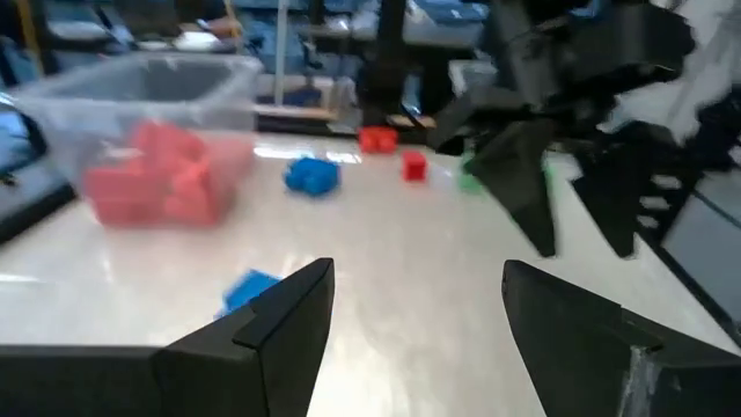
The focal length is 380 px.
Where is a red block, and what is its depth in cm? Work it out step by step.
Pixel: (415, 162)
Endpoints: (413, 151), (415, 179)
Apparent size = sqrt((415 - 413)^2 + (179 - 151)^2) = 28 px
True size ≈ 4.4 cm
Distance = focal length * true size / apparent size = 380 * 4.4 / 28 = 59.7 cm
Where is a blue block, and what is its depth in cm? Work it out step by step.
Pixel: (313, 174)
Endpoints: (288, 170), (338, 183)
Apparent size = sqrt((338 - 288)^2 + (183 - 170)^2) = 52 px
True size ≈ 7.2 cm
Distance = focal length * true size / apparent size = 380 * 7.2 / 52 = 52.6 cm
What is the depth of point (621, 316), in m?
0.069
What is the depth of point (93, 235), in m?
0.416
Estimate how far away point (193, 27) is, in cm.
201.3
